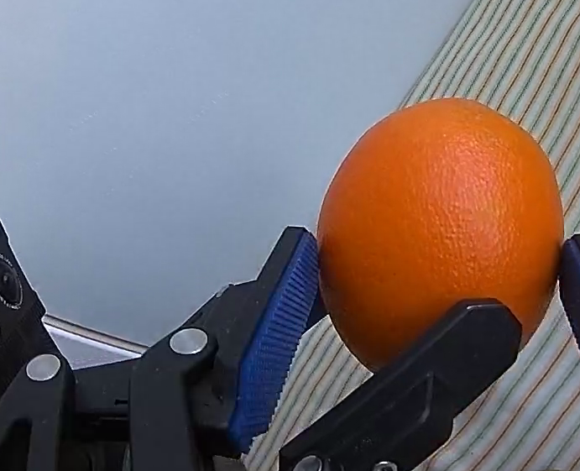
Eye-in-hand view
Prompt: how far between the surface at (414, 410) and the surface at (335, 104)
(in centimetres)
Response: Around 25.6 centimetres

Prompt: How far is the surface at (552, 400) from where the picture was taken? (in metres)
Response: Around 0.199 metres

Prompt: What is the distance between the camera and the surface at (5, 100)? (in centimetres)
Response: Around 23.9 centimetres

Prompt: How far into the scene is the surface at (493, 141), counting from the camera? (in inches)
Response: Around 4.1 inches

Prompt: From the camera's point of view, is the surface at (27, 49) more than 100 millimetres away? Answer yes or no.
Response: Yes

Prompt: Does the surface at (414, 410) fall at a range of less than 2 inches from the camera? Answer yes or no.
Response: No

